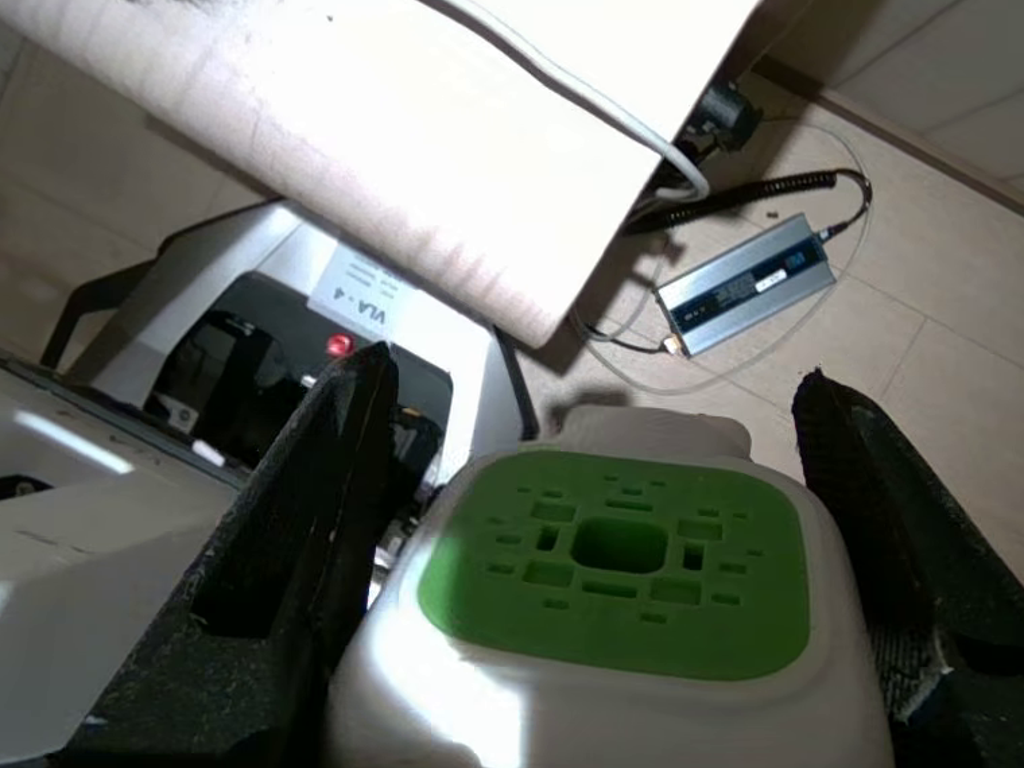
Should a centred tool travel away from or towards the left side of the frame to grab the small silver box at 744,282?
away from
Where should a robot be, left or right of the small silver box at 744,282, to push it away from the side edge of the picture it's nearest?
right
